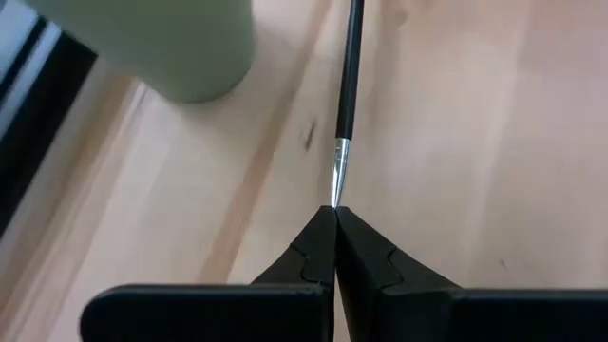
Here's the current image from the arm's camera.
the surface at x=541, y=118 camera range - 124 millimetres
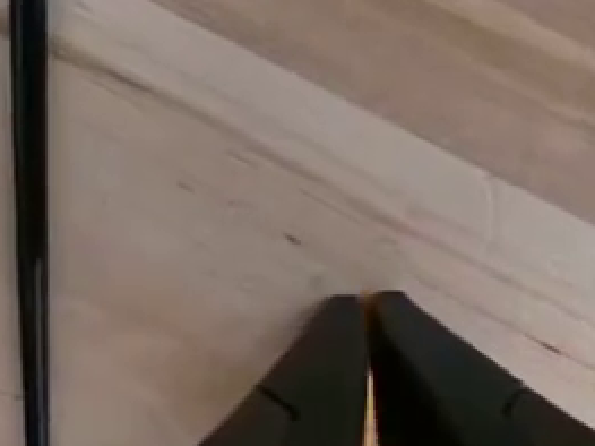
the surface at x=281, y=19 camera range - 85 millimetres
